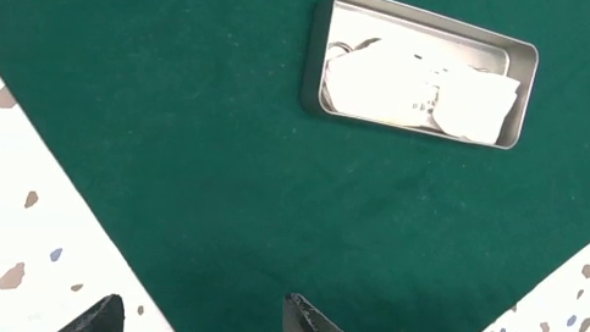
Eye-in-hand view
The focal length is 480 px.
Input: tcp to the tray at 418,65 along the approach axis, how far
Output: ~26.4 cm.
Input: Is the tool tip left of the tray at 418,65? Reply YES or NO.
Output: YES.
